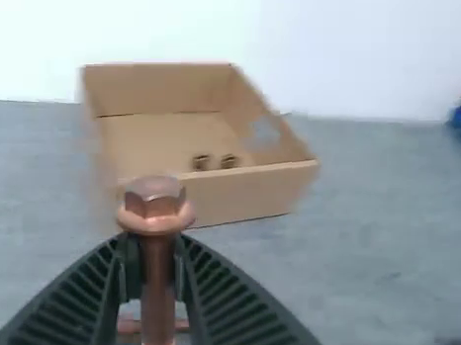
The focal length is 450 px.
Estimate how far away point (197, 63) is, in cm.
52.0
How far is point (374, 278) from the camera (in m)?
0.413
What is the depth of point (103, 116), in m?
0.513
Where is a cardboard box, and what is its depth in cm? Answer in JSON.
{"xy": [157, 115], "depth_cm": 53.9}
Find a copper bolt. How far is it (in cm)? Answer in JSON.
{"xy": [155, 211], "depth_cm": 11.3}
